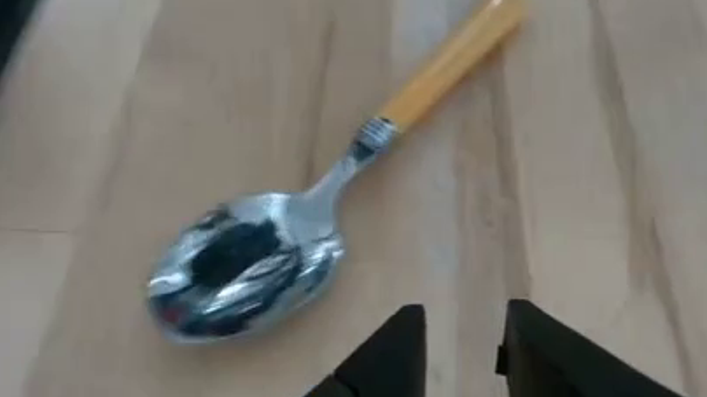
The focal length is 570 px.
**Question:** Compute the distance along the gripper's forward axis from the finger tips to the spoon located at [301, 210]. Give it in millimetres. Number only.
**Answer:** 66

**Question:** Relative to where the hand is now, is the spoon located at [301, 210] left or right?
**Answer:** left

